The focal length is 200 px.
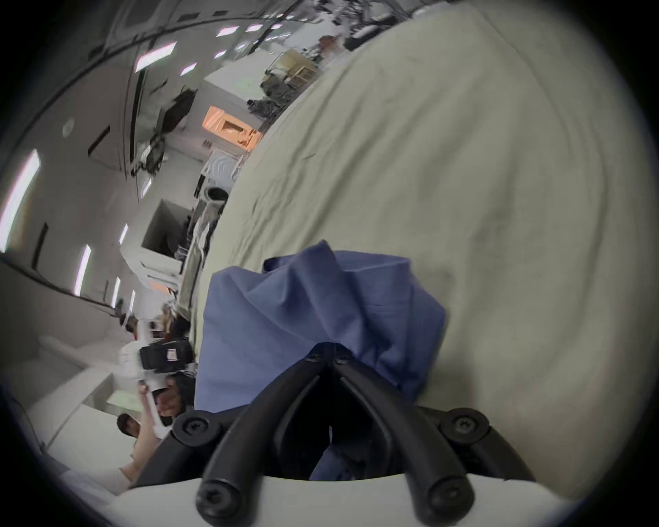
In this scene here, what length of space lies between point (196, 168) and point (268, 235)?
28.266 ft

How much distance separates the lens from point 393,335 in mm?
78

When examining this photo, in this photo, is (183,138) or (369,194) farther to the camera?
(183,138)

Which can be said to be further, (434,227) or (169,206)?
(169,206)

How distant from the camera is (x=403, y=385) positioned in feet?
0.235

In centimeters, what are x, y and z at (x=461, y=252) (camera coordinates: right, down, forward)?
(6.6, -0.6, 8.4)

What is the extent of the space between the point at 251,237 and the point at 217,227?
0.819 meters

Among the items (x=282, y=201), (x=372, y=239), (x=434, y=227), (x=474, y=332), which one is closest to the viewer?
(x=474, y=332)

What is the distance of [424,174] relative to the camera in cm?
11.3

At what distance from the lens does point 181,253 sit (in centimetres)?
533.1

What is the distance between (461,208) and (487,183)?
0.023 meters

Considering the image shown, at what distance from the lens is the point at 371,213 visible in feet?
0.450

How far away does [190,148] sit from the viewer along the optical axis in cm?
551.3

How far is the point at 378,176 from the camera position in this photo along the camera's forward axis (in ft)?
0.474

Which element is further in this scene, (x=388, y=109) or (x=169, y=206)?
(x=169, y=206)

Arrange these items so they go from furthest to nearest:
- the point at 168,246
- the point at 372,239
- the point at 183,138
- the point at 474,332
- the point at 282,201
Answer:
the point at 168,246, the point at 183,138, the point at 282,201, the point at 372,239, the point at 474,332

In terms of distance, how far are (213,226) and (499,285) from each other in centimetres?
161.3

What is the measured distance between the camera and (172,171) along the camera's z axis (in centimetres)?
537.8

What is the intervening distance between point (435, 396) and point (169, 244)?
31.903ft

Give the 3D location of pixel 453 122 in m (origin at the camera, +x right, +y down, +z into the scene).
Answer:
(0.094, -0.106, 0.102)

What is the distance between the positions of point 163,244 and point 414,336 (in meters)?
9.484

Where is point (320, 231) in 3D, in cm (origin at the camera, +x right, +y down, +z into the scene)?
(-0.8, -2.9, 17.6)

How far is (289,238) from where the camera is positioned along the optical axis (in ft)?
0.714
